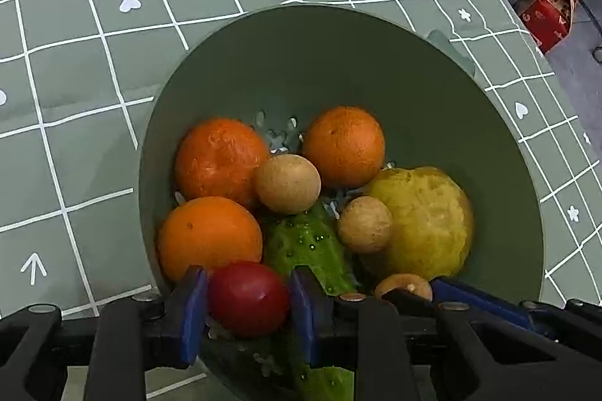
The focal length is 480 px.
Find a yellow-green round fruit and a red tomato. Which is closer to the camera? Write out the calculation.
Yellow-green round fruit: at (435, 226), depth ≈ 21.3 cm
Red tomato: at (246, 292), depth ≈ 14.8 cm
Comparison: 14.8 < 21.3
Closer: red tomato
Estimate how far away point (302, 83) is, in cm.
25.2
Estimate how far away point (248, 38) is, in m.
0.212
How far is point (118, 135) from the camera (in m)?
0.249
